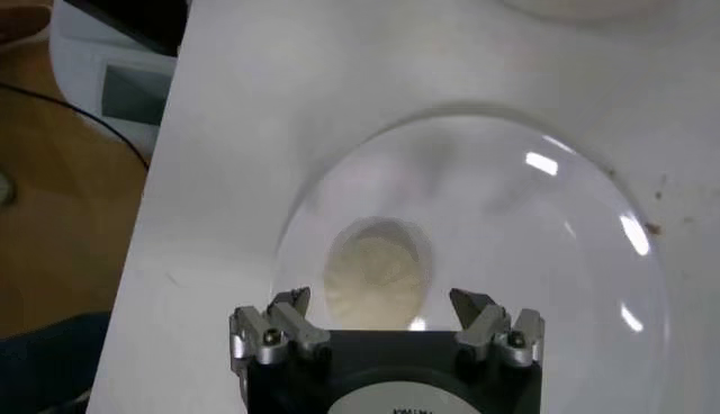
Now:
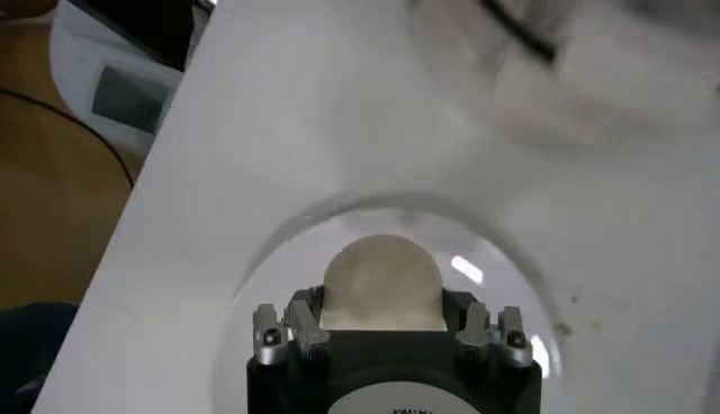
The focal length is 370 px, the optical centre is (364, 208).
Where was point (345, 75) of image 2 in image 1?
out of view
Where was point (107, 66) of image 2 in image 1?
[109, 67]
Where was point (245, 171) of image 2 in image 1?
[270, 110]
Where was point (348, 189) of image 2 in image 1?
[384, 111]
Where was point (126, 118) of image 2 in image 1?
[136, 117]
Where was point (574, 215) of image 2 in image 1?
[644, 101]
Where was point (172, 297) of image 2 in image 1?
[214, 255]
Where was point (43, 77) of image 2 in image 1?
[51, 94]
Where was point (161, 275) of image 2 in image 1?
[198, 233]
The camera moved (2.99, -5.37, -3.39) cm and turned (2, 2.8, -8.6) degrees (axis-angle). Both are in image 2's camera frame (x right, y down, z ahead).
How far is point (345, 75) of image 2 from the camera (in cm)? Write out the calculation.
Same point in image 1: out of view, so can't triangulate
Depth by eye ≈ 37.8 cm
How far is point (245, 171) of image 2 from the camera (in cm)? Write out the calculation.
Same point in image 1: (270, 110)
Lens distortion: small
Corrected for the turn = (270, 110) rotated by (-2, -2.8, 8.6) degrees = (266, 108)
Shift in y = 108 − 171 = -63 px
Pixels from centre = 108 − 208 = -100 px
Depth = (focal length × move down − pixels from centre × move ahead) / shift = (370 × (-5.37) − (-100) × (-3.39)) / (-63) = (-1986.9 − 339) / (-63) = -2325.9 / (-63) = 36.9 cm
